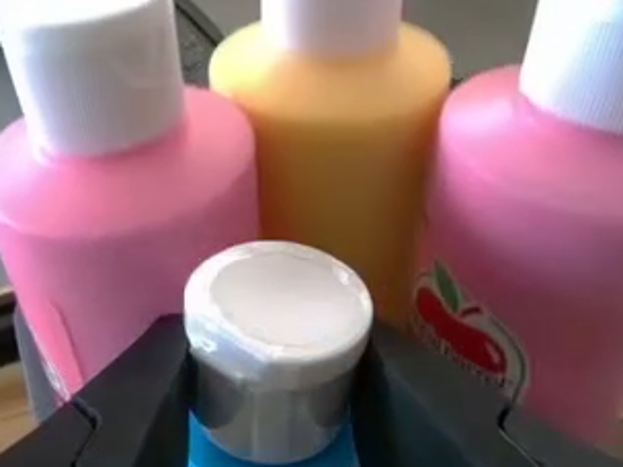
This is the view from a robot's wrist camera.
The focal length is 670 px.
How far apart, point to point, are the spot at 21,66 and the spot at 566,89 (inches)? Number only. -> 3.3
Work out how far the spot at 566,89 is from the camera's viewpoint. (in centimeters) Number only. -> 10.9
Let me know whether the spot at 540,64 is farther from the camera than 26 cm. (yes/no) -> no
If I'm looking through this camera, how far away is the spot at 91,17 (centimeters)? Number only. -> 9.0
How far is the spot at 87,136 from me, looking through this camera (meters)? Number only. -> 0.101
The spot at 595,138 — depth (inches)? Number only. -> 4.4
